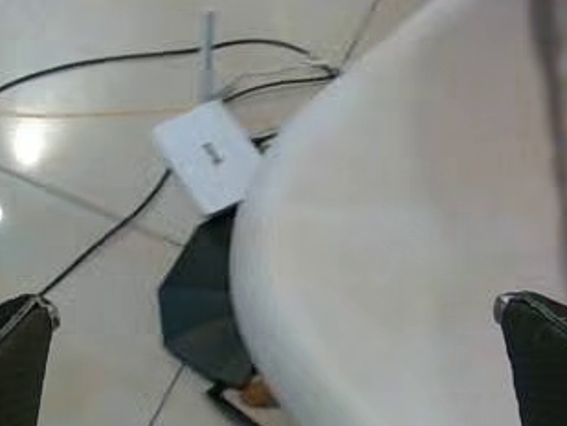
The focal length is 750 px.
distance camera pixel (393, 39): The image puts pixel (393, 39) at a depth of 514 mm.
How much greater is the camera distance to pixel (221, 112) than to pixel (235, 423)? Measured from the camera, pixel (221, 112) sits behind pixel (235, 423) by 185 mm.
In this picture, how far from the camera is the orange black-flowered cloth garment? This photo doesn't show any orange black-flowered cloth garment.
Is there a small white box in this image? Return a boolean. True
